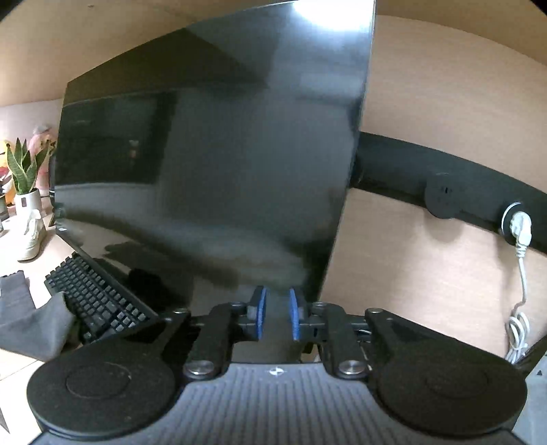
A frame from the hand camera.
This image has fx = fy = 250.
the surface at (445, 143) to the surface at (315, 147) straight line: 22 cm
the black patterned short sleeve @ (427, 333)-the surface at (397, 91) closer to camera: Not found
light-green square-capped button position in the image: Not in frame
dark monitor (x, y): (219, 164)
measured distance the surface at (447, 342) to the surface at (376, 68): 37 cm
